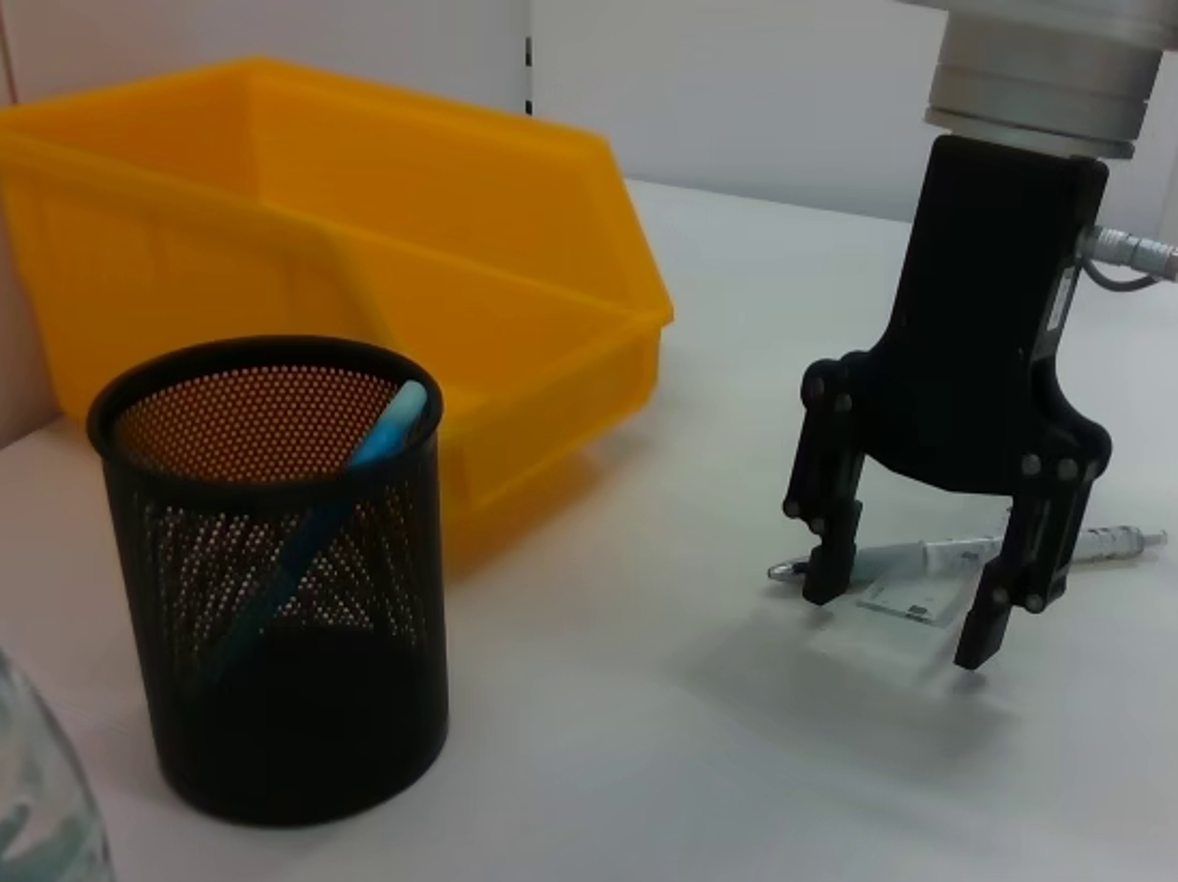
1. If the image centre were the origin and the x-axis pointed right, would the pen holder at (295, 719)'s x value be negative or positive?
Negative
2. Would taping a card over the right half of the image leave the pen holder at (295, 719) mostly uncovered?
Yes
